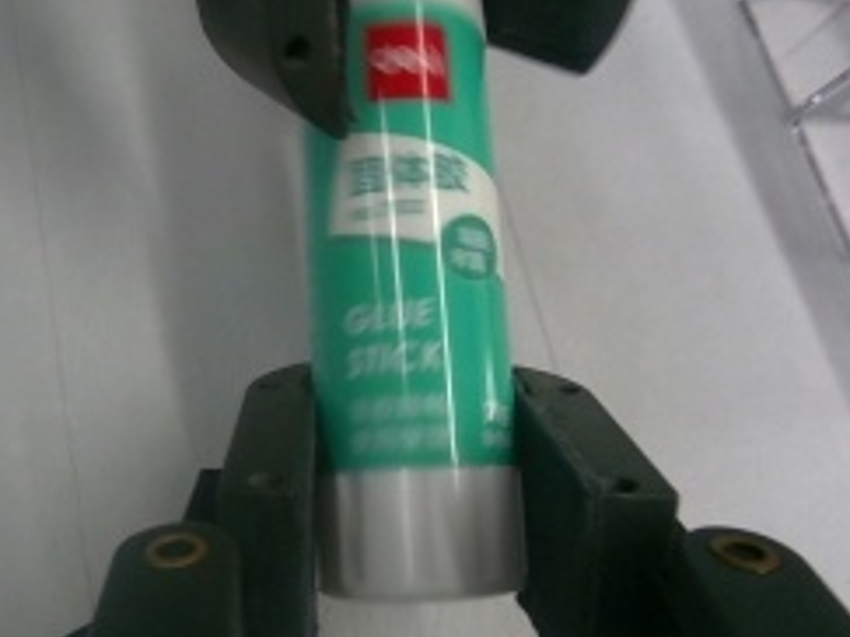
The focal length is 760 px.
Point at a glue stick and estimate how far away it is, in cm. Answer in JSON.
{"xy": [421, 491], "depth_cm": 7.5}
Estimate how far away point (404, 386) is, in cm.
7.7
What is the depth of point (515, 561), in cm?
7.8
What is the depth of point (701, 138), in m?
0.190
